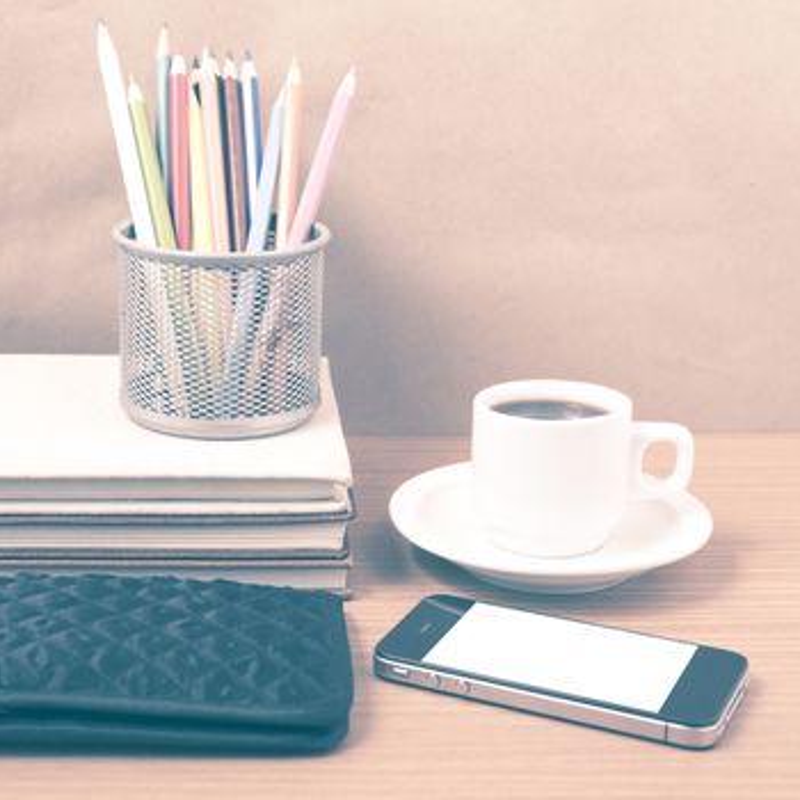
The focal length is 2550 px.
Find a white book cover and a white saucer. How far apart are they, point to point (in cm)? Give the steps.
White book cover: pixel (62, 513), depth: about 87.0 cm
White saucer: pixel (574, 574), depth: about 86.5 cm
Offset in the image plane: about 17.5 cm
Depth offset = 87.0 - 86.5 = 0.5 cm
Straight-line distance = sqrt(offset in the image plane^2 + depth offset^2) = sqrt(17.5^2 + 0.5^2) = 17.5 cm
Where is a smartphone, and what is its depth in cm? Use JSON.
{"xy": [565, 668], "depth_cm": 81.5}
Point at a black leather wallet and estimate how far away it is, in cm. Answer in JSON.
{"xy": [65, 666], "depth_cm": 78.7}
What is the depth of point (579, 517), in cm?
87.3
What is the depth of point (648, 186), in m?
1.019
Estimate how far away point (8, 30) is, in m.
0.998
